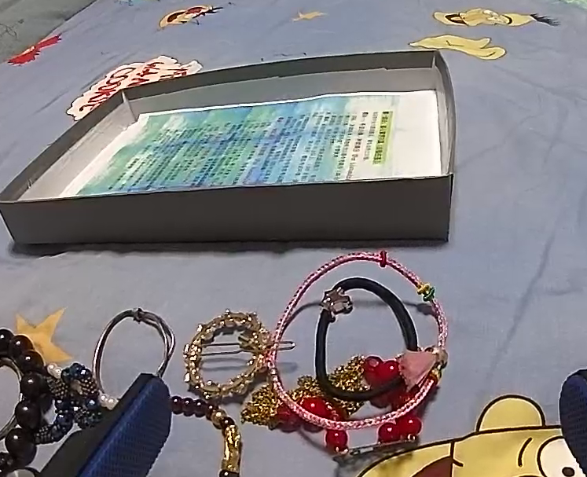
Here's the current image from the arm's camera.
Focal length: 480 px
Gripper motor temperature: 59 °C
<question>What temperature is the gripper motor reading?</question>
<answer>59 °C</answer>
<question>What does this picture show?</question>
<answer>An open grey box with a printed sheet inside sits on a blue cartoon-patterned cloth, with bracelets and other jewellery in front of it and the tips of a blue gripper at the bottom.</answer>
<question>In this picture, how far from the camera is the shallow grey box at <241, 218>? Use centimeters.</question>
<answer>The shallow grey box at <241, 218> sits about 24.3 cm away.</answer>
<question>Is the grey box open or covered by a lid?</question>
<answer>Open, with no lid on</answer>
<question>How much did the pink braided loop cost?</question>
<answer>The photo can't tell us its price</answer>
